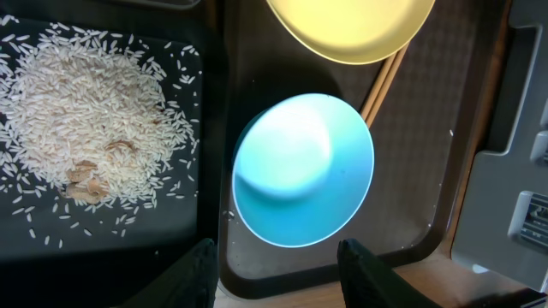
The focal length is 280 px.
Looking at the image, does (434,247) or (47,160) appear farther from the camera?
(434,247)

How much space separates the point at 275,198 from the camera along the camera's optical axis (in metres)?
0.253

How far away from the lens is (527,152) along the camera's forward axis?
1.035 ft

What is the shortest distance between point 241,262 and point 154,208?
0.096m

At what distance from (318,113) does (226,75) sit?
8.7 cm

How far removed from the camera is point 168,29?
183 millimetres

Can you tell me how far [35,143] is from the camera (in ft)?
0.572

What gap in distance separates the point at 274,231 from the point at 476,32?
0.312 metres

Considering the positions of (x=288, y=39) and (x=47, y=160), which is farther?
(x=288, y=39)

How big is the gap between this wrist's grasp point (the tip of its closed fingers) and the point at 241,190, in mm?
131

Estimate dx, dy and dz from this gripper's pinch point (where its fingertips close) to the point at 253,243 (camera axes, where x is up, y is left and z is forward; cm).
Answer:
(-4.9, 2.0, 16.5)

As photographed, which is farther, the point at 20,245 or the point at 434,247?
the point at 434,247

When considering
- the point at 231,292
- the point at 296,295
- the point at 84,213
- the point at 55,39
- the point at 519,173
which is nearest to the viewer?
the point at 55,39

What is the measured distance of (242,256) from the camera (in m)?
0.259

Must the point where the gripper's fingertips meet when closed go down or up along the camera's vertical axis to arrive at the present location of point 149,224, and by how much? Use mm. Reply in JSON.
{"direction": "down", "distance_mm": 21}

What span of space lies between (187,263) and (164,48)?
0.165 metres

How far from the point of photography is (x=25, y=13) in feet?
0.518

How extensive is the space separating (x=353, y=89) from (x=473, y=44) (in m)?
0.169

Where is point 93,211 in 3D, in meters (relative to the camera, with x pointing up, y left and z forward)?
(-0.041, 0.132, 0.199)

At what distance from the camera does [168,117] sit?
7.99 inches

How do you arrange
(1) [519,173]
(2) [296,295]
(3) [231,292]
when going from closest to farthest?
(3) [231,292]
(2) [296,295]
(1) [519,173]

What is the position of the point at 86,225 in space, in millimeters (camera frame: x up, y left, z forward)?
(-51, 137, 199)

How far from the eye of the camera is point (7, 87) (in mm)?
163

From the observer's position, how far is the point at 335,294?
323mm

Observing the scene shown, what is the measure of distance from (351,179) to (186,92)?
0.154 m

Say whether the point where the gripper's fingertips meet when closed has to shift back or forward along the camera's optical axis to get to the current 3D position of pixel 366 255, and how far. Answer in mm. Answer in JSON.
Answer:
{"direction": "back", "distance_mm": 18}

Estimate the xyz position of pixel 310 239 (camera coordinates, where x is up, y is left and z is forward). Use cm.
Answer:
(-7.1, -2.8, 23.2)
